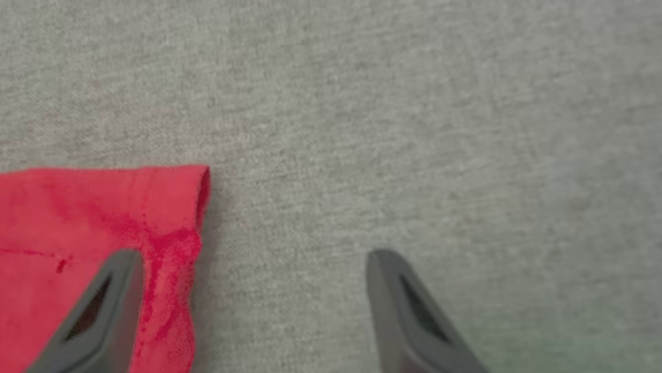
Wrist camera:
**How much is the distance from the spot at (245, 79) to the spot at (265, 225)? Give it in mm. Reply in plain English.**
About 43 mm.

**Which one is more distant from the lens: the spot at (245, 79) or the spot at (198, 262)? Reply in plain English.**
Farther: the spot at (245, 79)

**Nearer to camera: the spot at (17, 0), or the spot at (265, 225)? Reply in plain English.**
The spot at (265, 225) sits closer.

